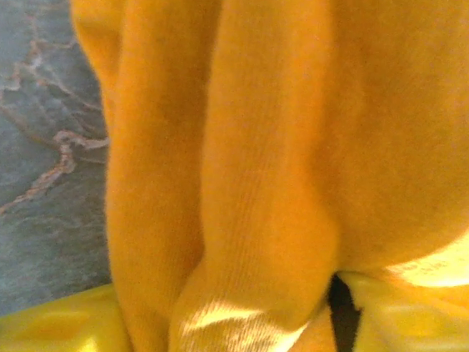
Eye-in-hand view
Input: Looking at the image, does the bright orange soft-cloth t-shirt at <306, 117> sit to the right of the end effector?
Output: yes
